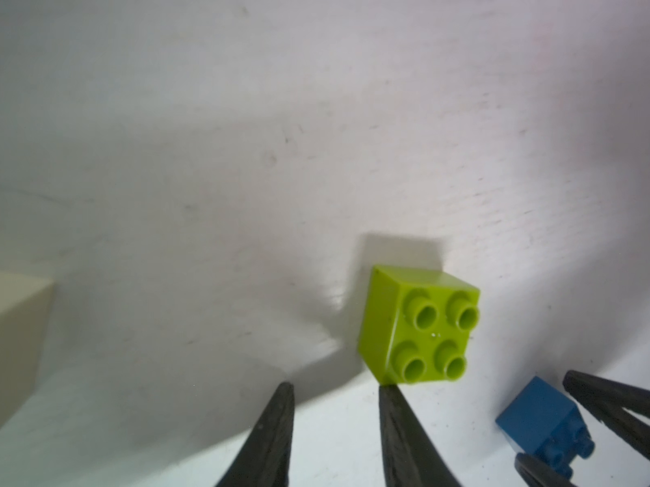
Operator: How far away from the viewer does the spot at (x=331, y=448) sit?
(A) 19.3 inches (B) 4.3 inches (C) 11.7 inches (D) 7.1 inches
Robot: (B) 4.3 inches
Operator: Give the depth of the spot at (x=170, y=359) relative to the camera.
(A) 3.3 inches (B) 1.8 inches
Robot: (A) 3.3 inches
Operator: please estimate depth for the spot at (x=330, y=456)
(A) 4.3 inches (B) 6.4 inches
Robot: (A) 4.3 inches
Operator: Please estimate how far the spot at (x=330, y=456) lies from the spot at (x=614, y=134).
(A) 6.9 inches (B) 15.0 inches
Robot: (A) 6.9 inches
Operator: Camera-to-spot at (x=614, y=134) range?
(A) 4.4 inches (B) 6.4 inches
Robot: (A) 4.4 inches
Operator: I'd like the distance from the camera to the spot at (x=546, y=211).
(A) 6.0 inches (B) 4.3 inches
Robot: (B) 4.3 inches
